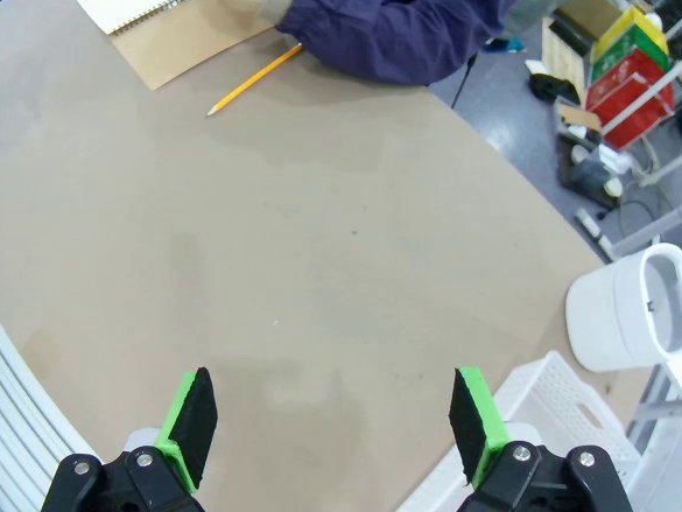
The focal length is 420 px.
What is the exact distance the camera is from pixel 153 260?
409mm

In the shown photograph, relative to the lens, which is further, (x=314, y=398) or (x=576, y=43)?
(x=576, y=43)

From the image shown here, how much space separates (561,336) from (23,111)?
756 mm

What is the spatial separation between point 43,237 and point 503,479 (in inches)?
19.06

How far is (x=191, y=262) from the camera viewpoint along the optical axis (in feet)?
1.36

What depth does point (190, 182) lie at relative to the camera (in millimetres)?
441

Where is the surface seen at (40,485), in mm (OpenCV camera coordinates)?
(-312, 237, 311)

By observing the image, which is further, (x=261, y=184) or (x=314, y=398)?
(x=261, y=184)

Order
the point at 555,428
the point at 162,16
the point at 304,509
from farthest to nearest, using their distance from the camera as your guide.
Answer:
the point at 162,16, the point at 555,428, the point at 304,509

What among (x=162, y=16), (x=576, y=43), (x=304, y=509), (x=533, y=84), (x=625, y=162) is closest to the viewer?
(x=304, y=509)

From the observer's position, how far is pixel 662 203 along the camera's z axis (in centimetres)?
186.8

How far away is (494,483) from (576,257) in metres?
0.53

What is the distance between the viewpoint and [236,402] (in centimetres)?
38.5

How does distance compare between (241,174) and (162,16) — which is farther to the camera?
(162,16)

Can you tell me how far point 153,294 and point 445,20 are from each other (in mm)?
469

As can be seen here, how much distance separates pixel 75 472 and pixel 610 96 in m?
2.28

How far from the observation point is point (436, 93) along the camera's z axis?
1.68 m

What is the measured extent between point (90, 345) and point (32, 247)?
13.5cm

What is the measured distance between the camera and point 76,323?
372 millimetres

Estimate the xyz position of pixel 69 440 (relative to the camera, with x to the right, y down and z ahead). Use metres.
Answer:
(-0.274, 0.185, 0.335)

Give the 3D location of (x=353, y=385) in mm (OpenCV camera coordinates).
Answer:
(13, 130, 412)

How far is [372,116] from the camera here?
20.21 inches

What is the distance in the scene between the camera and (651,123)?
1600 millimetres
